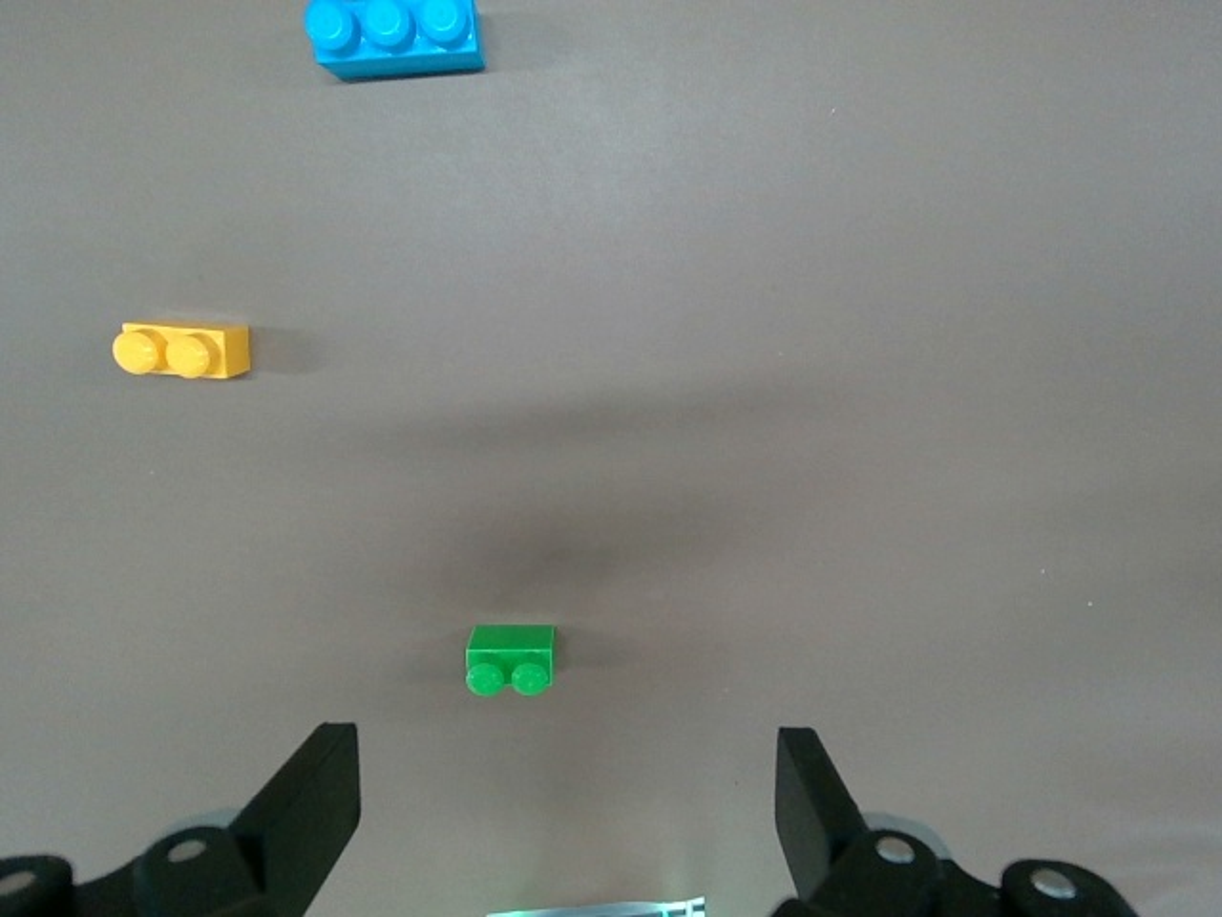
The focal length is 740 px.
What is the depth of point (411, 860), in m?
0.63
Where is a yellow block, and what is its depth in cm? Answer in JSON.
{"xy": [184, 352], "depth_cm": 45.4}
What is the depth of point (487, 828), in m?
0.62
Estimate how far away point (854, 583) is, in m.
0.58
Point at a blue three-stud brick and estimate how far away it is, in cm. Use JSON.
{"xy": [396, 31], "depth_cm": 41.3}
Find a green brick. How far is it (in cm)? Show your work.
Location: (512, 661)
Endpoints: (464, 661), (554, 661)
Apparent size = 554 - 464 = 90 px
True size ≈ 6.6 cm
Distance from the camera = focal length · true size / apparent size = 740 · 6.6 / 90 = 54.3 cm
